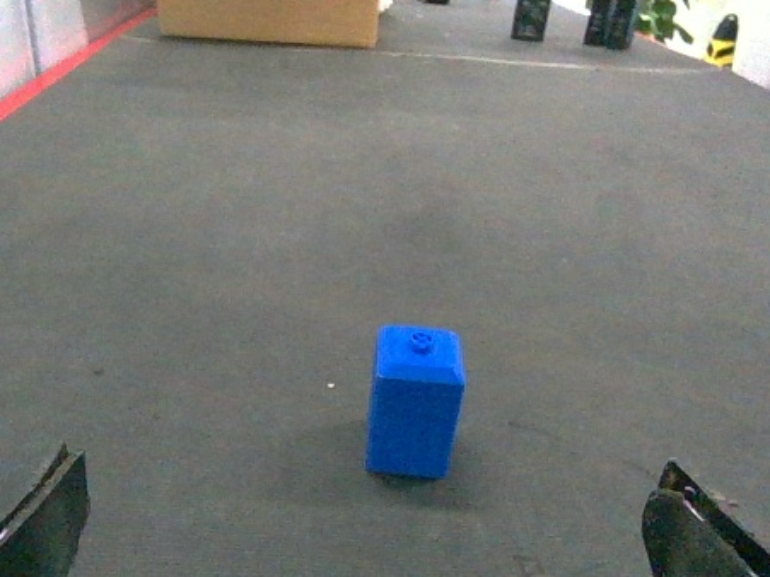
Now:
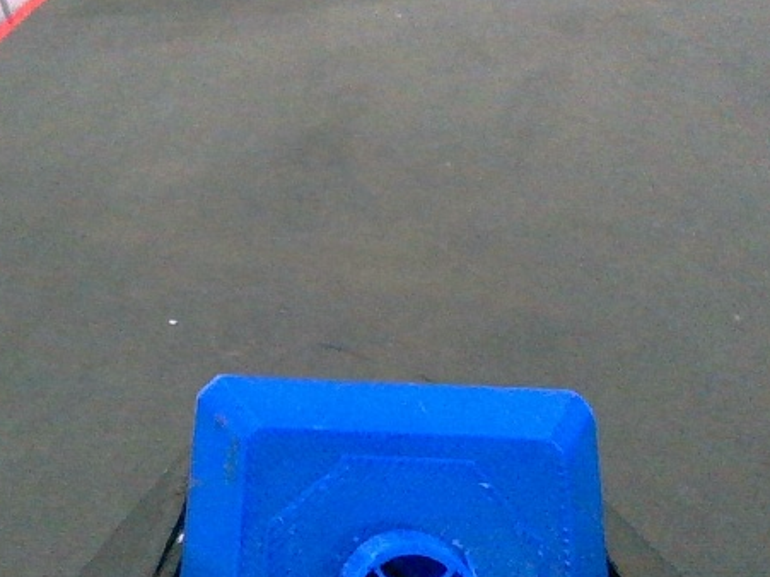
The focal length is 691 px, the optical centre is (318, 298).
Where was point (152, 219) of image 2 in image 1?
[269, 279]
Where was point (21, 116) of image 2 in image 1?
[82, 166]
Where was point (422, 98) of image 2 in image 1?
[509, 200]
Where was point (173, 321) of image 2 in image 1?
[331, 384]
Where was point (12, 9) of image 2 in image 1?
[44, 68]
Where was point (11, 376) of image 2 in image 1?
[153, 428]
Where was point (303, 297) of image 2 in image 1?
[469, 372]
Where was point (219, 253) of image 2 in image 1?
[358, 320]
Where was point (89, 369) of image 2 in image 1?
[250, 427]
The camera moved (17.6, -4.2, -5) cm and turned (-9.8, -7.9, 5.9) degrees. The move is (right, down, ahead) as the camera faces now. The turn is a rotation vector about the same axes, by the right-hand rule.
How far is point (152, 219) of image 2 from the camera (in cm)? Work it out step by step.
Same point in image 1: (269, 279)
Lens distortion: small
With the camera's turn undone = (269, 279) rotated by (9.8, 7.9, -5.9) degrees = (357, 159)
Shift in x = 357 - 152 = 205 px
Pixels from centre = 357 - 318 = 39 px
Depth = (focal length * move right - pixels from centre * move ahead) / shift = (691 * 17.6 - 39 * (-5)) / 205 = (12161.6 - (-195)) / 205 = 12356.6 / 205 = 60.3 cm
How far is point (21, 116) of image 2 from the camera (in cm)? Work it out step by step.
Same point in image 1: (82, 166)
Lens distortion: small
With the camera's turn undone = (82, 166) rotated by (9.8, 7.9, -5.9) degrees = (158, 67)
Shift in x = 158 - 21 = 137 px
Pixels from centre = 158 - 318 = -160 px
Depth = (focal length * move right - pixels from centre * move ahead) / shift = (691 * 17.6 - (-160) * (-5)) / 137 = (12161.6 - 800) / 137 = 11361.6 / 137 = 82.9 cm
